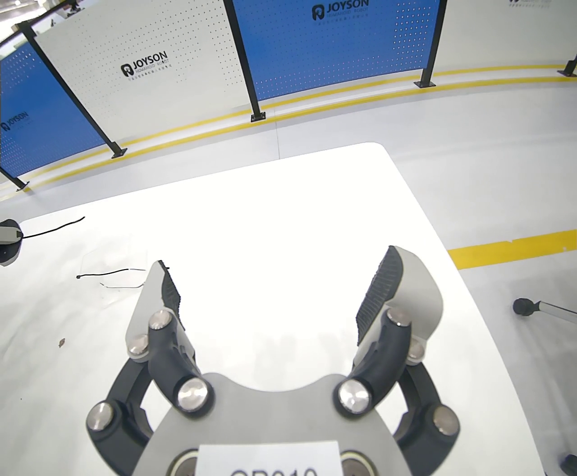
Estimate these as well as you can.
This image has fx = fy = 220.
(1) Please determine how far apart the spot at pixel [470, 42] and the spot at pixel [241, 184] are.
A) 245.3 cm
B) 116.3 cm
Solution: A
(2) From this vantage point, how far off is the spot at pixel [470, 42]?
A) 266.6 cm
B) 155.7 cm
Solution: B
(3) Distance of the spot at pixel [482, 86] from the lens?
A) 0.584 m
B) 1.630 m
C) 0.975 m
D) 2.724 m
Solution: B
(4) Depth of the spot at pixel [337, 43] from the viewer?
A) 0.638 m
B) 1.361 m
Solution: B
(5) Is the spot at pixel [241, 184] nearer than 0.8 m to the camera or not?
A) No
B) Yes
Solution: B
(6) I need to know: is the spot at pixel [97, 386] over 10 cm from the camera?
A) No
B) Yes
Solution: B
